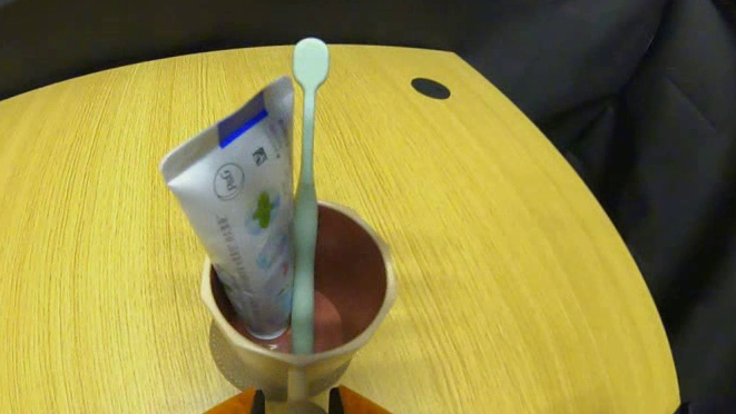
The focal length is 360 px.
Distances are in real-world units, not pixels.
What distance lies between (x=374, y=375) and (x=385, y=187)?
18.4 centimetres

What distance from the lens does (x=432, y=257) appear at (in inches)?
11.14

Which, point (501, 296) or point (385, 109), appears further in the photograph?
point (385, 109)

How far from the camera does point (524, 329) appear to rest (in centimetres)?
26.2

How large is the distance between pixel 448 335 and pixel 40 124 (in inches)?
19.57

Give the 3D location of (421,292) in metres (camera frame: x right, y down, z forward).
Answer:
(0.042, 0.071, 0.260)

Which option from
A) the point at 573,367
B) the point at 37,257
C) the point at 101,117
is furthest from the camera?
the point at 101,117

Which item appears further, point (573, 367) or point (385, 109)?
point (385, 109)

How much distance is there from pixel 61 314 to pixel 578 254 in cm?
49.6

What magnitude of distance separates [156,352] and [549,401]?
0.306 meters

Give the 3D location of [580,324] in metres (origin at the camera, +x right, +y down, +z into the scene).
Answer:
(0.211, 0.115, 0.281)

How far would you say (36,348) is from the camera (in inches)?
5.97

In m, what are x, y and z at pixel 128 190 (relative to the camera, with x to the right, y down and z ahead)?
(-0.200, -0.022, 0.253)

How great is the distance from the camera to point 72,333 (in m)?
0.171

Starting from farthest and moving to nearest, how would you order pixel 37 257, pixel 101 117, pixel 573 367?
pixel 101 117 → pixel 573 367 → pixel 37 257

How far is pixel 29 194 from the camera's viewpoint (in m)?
0.223

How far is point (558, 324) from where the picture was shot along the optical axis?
0.275 m

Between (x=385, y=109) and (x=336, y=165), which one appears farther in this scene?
(x=385, y=109)

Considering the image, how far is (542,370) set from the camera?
242mm

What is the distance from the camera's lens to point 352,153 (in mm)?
344

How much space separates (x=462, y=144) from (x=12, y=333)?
490 mm

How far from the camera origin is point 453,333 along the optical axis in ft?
0.805

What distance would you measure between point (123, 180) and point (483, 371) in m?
0.347
